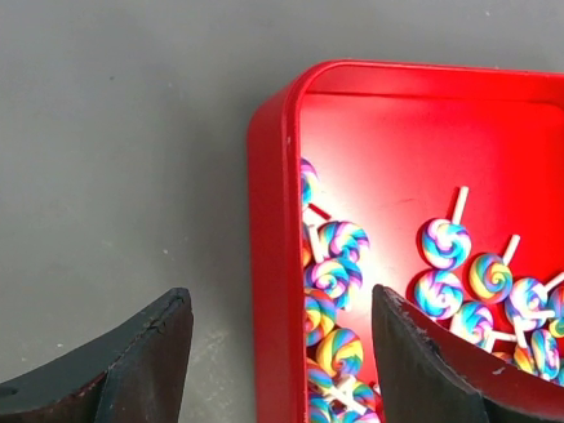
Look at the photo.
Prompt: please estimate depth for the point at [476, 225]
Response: 0.254 m

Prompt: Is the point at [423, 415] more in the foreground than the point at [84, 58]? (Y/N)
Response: Y

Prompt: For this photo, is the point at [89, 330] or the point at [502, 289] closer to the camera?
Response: the point at [89, 330]

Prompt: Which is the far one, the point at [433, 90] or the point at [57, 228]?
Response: the point at [433, 90]

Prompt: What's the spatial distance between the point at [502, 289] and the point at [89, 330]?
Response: 0.197 m

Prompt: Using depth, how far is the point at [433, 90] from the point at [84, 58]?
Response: 0.152 m

